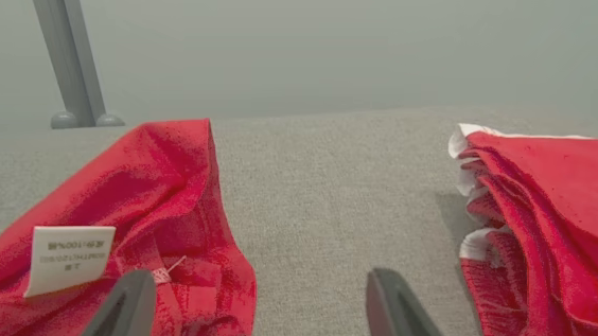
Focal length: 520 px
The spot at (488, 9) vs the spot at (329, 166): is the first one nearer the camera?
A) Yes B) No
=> B) No
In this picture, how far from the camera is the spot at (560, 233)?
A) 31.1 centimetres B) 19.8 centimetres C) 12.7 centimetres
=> B) 19.8 centimetres
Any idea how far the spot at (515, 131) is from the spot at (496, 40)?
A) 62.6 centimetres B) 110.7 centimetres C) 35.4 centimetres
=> C) 35.4 centimetres
